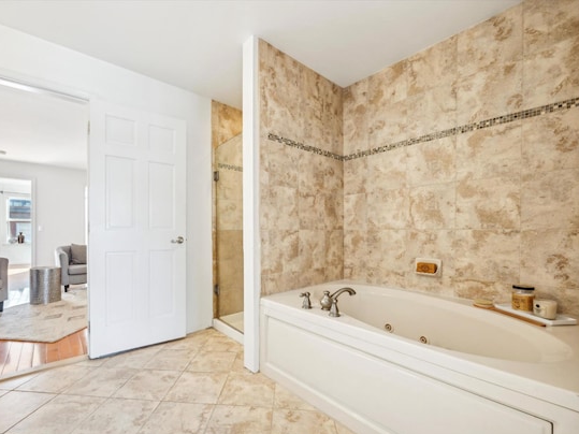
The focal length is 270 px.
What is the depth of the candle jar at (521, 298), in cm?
148.9
